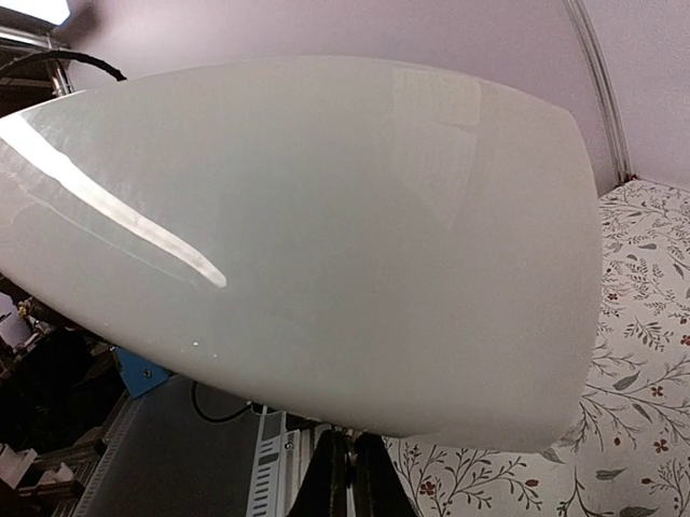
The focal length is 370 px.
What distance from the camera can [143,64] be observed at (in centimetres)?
56.0

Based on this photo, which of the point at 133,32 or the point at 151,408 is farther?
the point at 151,408

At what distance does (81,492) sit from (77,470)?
7.9cm

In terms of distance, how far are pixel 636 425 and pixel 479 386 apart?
325 millimetres

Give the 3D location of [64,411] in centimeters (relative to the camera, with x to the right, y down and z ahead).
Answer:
(-240.5, 132.3, 229.4)

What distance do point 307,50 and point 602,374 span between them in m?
0.65

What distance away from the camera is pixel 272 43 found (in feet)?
1.87

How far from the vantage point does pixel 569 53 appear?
1.958 feet

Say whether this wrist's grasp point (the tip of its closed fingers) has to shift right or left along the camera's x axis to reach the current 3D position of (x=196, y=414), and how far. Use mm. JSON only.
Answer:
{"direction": "left", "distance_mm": 258}

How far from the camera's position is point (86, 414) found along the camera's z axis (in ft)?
7.60

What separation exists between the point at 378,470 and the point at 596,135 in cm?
86.3

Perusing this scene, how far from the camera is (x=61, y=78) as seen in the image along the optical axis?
524 millimetres

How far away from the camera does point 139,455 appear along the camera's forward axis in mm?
498

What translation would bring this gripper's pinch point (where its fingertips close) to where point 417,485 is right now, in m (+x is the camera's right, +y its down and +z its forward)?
(0.066, 0.164, 0.204)

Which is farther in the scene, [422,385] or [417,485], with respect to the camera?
[417,485]

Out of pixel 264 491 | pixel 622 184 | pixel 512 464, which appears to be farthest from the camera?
pixel 622 184

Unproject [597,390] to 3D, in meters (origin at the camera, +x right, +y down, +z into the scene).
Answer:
(0.249, 0.133, 0.289)

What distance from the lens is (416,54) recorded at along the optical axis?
23.20 inches

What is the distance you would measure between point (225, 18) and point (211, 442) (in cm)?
71.2

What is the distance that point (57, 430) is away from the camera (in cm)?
220.5

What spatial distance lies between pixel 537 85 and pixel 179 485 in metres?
0.93

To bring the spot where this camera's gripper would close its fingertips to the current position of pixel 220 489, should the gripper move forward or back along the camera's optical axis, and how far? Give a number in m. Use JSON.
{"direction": "forward", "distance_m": 0.282}

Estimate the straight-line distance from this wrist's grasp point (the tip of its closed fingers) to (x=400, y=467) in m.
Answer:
0.28

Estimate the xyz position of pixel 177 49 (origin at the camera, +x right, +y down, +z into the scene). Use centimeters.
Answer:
(-31.4, -38.6, 55.8)

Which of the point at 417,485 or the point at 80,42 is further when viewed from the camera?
the point at 80,42

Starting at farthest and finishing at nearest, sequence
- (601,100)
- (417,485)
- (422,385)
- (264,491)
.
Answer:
1. (601,100)
2. (264,491)
3. (417,485)
4. (422,385)

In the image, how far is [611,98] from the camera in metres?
0.60
